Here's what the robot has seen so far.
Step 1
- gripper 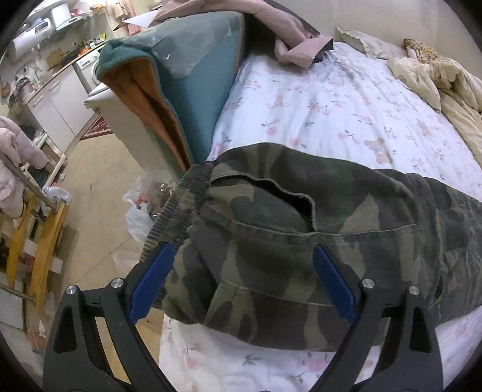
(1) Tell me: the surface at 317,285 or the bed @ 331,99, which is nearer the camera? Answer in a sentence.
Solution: From the camera's viewpoint, the closer of the surface at 317,285 and the bed @ 331,99 is the surface at 317,285.
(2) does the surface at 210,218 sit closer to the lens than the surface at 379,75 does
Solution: yep
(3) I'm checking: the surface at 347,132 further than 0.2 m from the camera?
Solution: yep
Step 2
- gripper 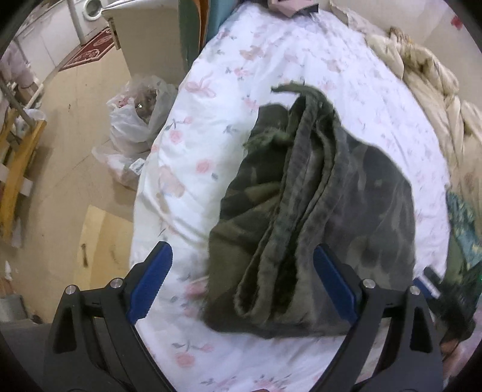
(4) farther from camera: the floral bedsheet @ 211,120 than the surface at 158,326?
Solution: yep
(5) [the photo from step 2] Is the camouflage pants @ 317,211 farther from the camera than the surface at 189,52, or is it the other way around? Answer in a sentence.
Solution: Of the two, the camouflage pants @ 317,211 and the surface at 189,52, the farther is the surface at 189,52.
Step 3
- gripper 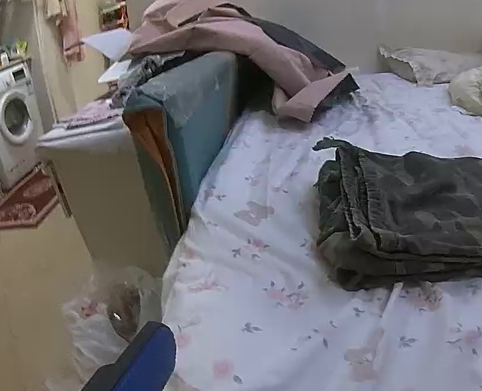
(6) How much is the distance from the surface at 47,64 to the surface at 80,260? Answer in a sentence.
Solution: The real-world distance between the surface at 47,64 and the surface at 80,260 is approximately 1.750 m.
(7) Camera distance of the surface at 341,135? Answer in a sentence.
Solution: The photo places the surface at 341,135 at a depth of 0.845 m.
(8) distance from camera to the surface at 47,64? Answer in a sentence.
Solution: The photo places the surface at 47,64 at a depth of 2.363 m.
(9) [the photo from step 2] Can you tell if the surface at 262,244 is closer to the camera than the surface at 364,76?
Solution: yep
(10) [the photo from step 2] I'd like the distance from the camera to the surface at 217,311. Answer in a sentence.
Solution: The camera sees the surface at 217,311 at a depth of 0.128 m.
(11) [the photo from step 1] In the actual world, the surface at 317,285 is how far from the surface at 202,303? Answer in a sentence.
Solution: distance from the surface at 317,285 to the surface at 202,303 is roughly 0.093 m
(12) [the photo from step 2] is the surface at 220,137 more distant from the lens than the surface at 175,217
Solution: yep
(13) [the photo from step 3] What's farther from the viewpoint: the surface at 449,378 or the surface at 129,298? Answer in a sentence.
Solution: Of the surface at 449,378 and the surface at 129,298, the one with the larger depth is the surface at 129,298.
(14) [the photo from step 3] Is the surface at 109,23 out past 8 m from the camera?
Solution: nope
